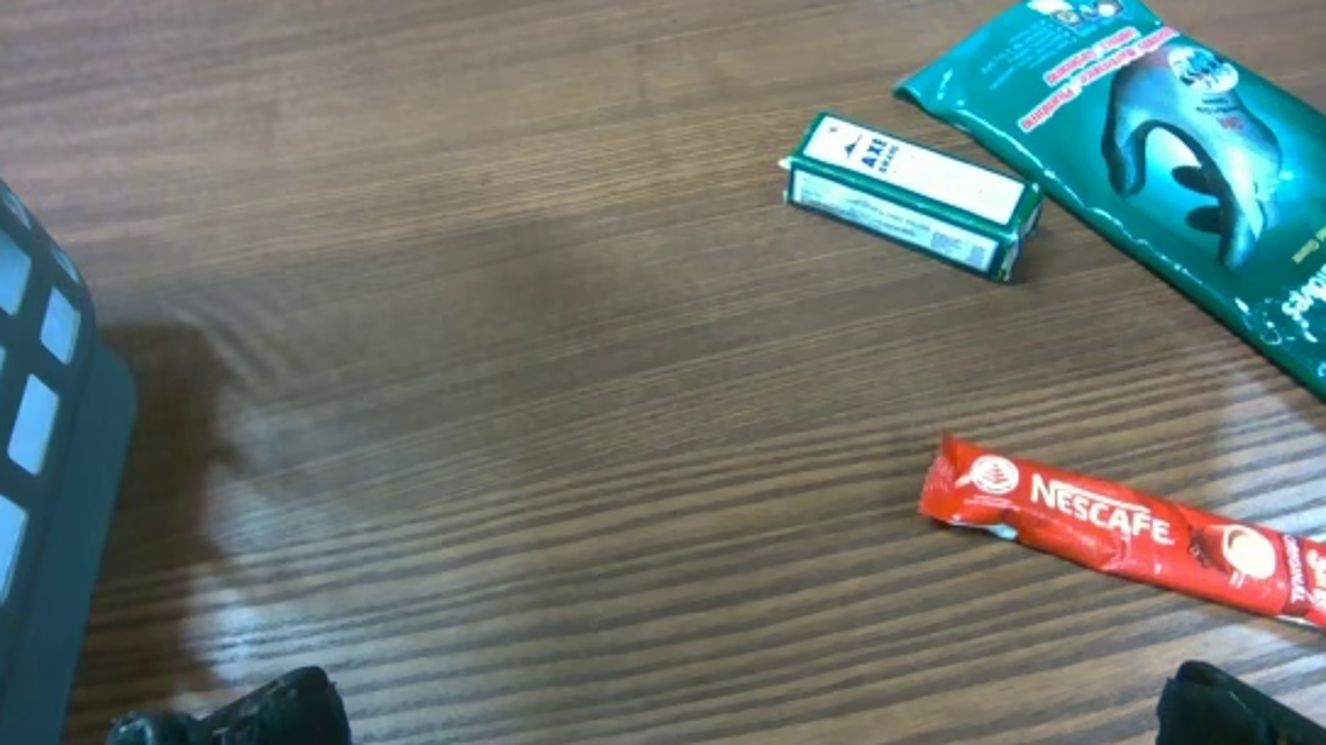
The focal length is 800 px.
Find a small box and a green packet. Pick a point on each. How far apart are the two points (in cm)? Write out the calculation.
Small box: pixel (877, 181), depth ≈ 30.1 cm
Green packet: pixel (1219, 179), depth ≈ 32.2 cm
Gap across the image ≈ 14.4 cm
Depth gap = 32.2 − 30.1 = 2.1 cm
Total distance = √(gap across the image² + depth gap²) = √(14.4² + 2.1²) = 14.6 cm
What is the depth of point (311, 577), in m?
0.245
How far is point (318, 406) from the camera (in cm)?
27.5
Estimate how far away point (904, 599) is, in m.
0.247
